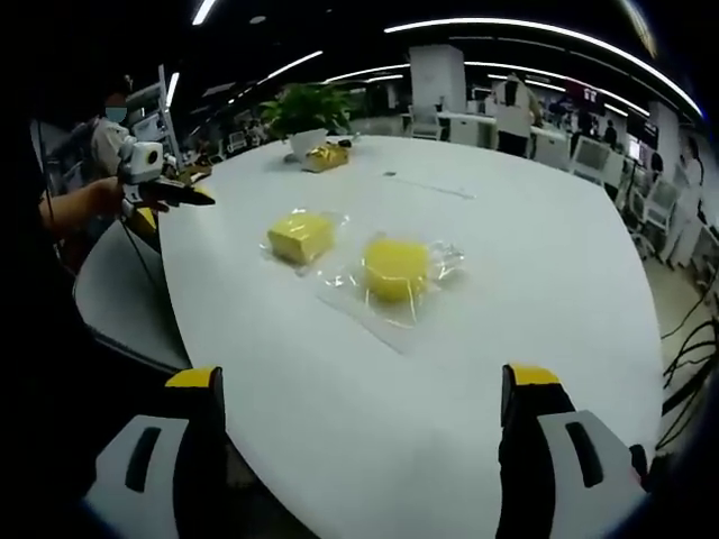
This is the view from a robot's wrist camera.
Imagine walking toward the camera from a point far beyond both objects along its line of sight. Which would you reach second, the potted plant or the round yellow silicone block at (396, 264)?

The round yellow silicone block.

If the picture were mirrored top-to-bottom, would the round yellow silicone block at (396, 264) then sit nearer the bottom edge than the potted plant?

No.

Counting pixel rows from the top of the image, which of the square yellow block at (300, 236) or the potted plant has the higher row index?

The square yellow block.

